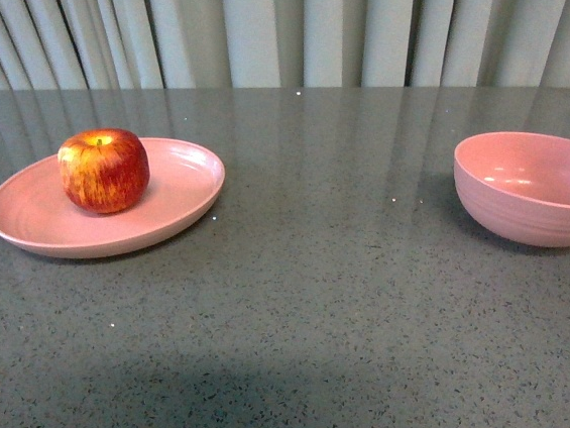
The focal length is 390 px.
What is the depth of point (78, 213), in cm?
34.2
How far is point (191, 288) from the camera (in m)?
0.278
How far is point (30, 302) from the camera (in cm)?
26.9
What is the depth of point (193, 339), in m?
0.241
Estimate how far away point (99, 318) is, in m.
0.255
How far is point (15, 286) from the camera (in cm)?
28.2
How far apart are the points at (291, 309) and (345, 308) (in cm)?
3.6
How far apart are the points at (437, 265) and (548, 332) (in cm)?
8.0
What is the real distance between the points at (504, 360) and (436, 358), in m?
0.039
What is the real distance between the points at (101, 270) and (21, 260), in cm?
6.7
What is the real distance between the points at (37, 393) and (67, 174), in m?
0.173
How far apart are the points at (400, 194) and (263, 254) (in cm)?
16.2
